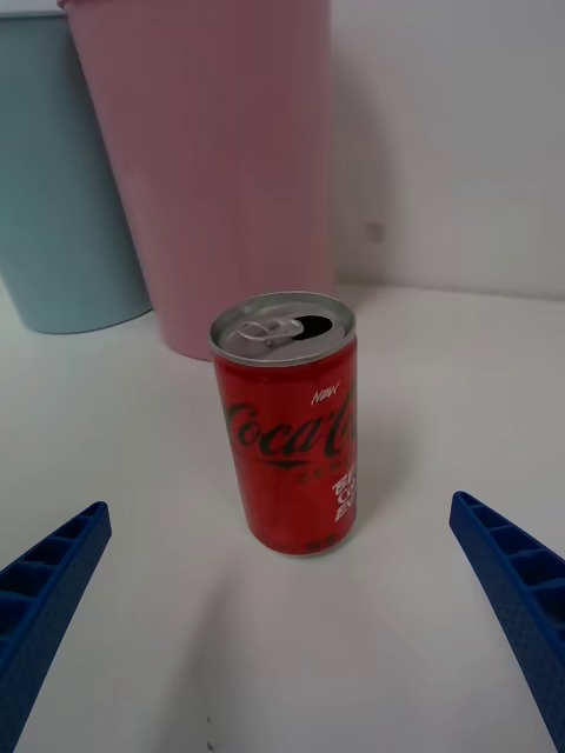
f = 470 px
Whats the length of the small red aluminum can
Measure in centimetres. Answer in a sentence.
Answer: The span of the small red aluminum can along its longest direction is 11.0 centimeters.
Q: distance between the small red aluminum can seen at (288, 424) and the light blue bin seen at (59, 177), in centimetres? Answer in a sentence.
Answer: As the crow flies, the small red aluminum can to the light blue bin seen at (59, 177) is 29.6 centimeters.
the small red aluminum can how wide
Measure in centimetres. Answer in a sentence.
Answer: In reality, the small red aluminum can is 4.8 centimeters wide.
Which is the more faraway one, the small red aluminum can or the light blue bin seen at (59, 177)? Answer in a sentence.
Answer: From the camera's viewpoint, the farther of the small red aluminum can and the light blue bin seen at (59, 177) is the light blue bin.
